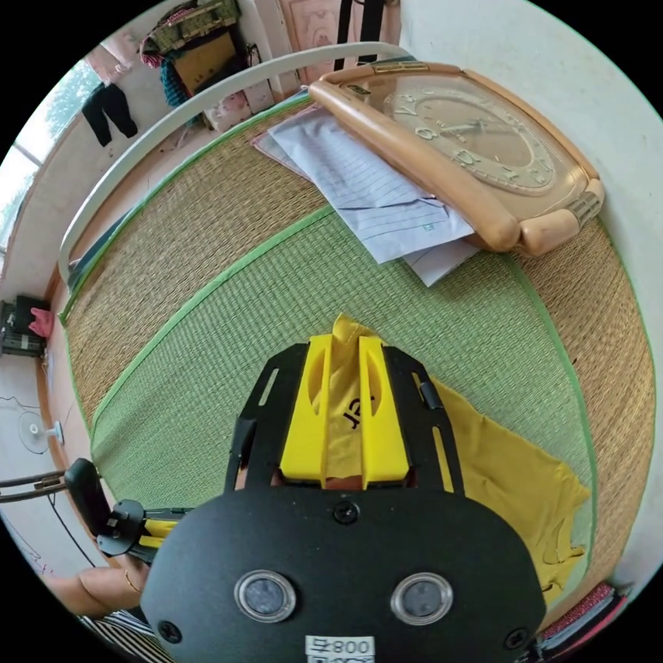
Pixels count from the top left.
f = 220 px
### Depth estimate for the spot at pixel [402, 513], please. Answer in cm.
Roughly 4.0 cm from the viewpoint.

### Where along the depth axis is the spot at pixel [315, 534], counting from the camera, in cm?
3.7 cm, roughly.

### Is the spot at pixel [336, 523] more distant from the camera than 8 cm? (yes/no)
no

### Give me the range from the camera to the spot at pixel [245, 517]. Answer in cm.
4.0 cm or so.

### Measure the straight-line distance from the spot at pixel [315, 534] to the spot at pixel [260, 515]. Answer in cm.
That's roughly 1.4 cm.

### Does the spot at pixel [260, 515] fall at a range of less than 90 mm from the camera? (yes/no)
yes

